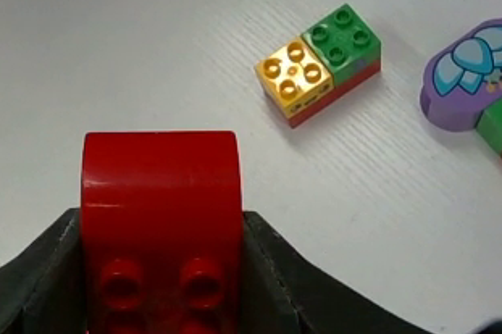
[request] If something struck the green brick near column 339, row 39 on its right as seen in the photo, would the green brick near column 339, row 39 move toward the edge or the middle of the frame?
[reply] The middle
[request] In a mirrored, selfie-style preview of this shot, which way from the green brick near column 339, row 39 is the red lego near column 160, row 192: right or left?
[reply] Right
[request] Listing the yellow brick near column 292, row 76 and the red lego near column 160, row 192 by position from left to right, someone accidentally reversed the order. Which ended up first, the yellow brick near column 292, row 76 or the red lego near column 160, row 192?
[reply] The yellow brick
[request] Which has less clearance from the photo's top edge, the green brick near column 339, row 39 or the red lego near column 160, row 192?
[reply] The green brick
